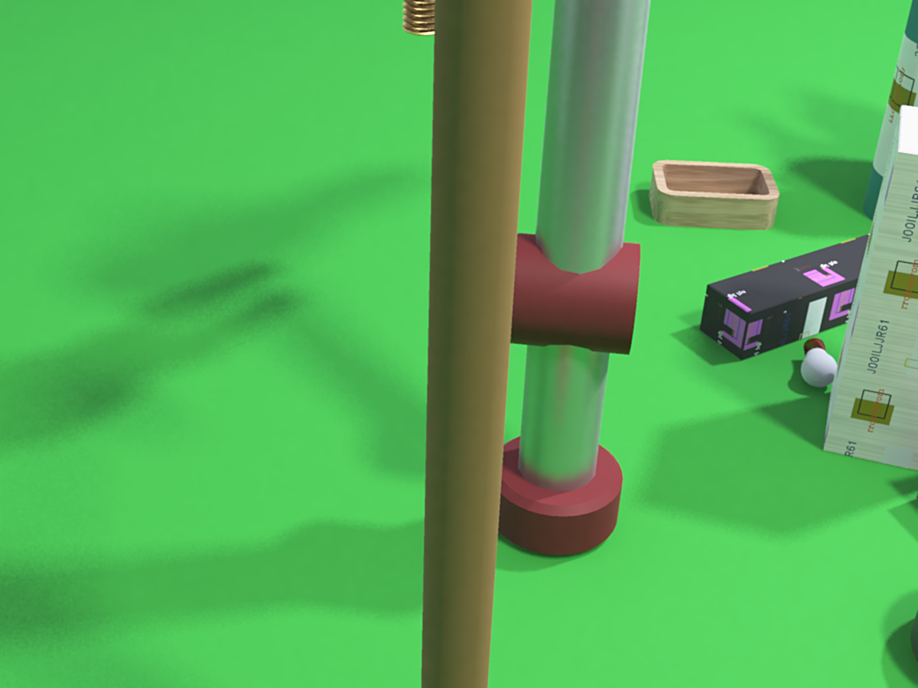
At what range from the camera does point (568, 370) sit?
59.6 centimetres

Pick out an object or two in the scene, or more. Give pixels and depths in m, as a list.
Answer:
- tray [713, 203]: 0.959 m
- bulb [818, 364]: 0.775 m

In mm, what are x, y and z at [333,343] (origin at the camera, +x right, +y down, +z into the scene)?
(-85, 0, 813)

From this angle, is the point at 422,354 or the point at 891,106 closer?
the point at 422,354

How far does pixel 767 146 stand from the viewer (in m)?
1.110

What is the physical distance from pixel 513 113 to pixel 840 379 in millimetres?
466

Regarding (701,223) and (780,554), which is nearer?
(780,554)

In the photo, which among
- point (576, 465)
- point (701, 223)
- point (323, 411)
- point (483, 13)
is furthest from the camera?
point (701, 223)

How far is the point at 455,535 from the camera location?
0.373 m

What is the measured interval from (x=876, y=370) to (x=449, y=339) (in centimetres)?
43.2

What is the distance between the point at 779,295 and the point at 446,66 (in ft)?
1.842

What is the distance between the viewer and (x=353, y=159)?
105.8 cm

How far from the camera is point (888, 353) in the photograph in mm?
684

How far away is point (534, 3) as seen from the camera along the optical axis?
1440mm

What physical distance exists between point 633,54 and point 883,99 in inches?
30.46

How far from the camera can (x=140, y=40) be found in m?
1.291

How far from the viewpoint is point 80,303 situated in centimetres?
84.5

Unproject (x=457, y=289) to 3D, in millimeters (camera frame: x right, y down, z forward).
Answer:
(0, -15, 325)
